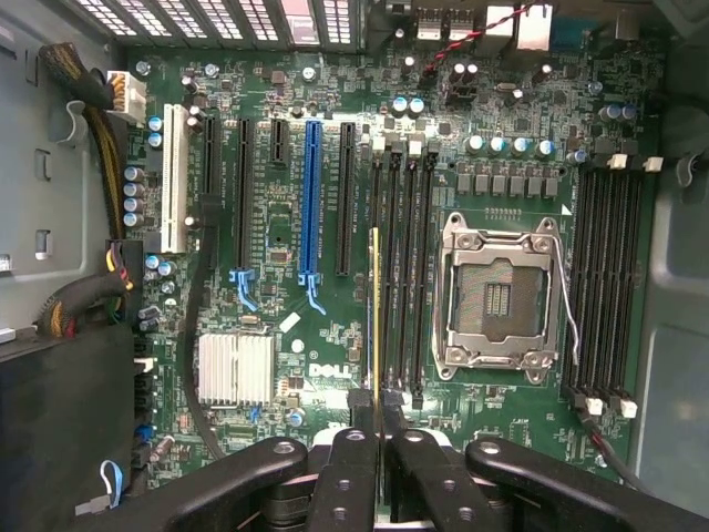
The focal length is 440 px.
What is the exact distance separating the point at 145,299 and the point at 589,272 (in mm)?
274

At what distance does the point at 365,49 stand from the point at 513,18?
0.082 m

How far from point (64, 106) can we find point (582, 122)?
0.288m

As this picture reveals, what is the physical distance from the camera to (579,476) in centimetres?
9.0

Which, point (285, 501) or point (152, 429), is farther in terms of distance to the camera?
point (152, 429)

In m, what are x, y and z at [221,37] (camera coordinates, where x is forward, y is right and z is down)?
(0.245, -0.075, -0.133)

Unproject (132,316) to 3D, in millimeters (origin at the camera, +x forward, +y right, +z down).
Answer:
(259, -132, 27)

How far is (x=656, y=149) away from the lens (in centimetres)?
26.0

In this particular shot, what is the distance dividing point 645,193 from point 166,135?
286mm

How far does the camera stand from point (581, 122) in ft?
0.851

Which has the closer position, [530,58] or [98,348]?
[98,348]

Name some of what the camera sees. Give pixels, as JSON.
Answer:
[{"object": "ram", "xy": [377, 309]}]

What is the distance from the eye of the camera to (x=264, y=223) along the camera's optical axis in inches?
10.53

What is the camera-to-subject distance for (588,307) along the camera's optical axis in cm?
26.2

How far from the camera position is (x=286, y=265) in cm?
26.9

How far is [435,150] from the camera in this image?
0.246 m

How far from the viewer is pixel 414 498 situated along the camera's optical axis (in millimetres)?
91

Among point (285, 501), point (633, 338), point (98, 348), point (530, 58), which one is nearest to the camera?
point (285, 501)
